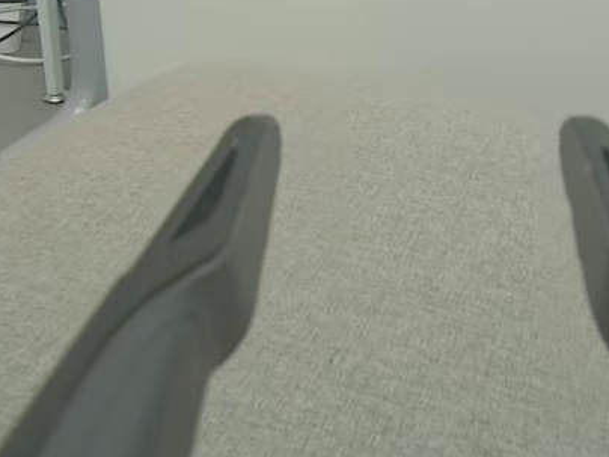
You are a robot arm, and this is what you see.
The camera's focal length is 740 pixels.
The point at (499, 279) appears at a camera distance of 30.0 centimeters.
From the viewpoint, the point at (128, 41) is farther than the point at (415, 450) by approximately 72.1 centimeters.
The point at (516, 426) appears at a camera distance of 24.4 centimeters.
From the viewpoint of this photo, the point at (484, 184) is 36.0 centimeters away.
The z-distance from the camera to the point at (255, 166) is 9.5 centimeters.
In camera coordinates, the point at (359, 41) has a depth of 79.4 centimeters.
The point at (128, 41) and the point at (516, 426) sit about 83.0 centimeters from each other.
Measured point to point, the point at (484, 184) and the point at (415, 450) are 15.8 centimeters apart.
